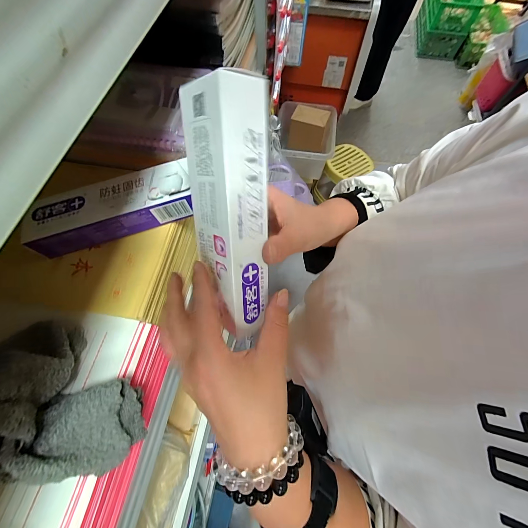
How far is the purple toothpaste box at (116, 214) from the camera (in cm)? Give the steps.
Edges: (20, 236), (190, 187)
True span: about 19.5 cm
Span in pixels = sqrt((190 - 20)^2 + (236 - 187)^2) = 177 px
Focal length: about 250 px
Distance from the camera = focal length * true span / span in pixels = 250 * 19.5 / 177 = 27.5 cm
